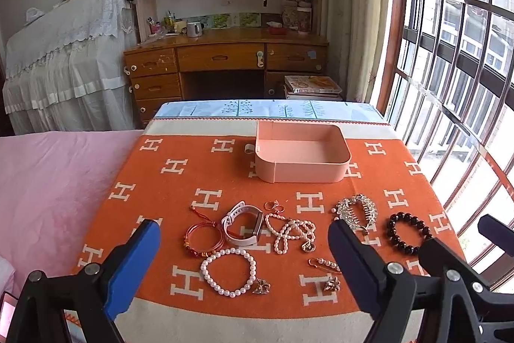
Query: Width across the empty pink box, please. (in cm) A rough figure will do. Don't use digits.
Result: nineteen centimetres
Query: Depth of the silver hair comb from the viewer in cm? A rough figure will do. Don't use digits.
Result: thirty-four centimetres
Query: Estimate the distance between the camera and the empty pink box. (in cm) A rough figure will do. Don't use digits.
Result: forty-six centimetres
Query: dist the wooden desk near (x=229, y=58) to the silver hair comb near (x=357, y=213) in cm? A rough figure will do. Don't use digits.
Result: one hundred seven centimetres
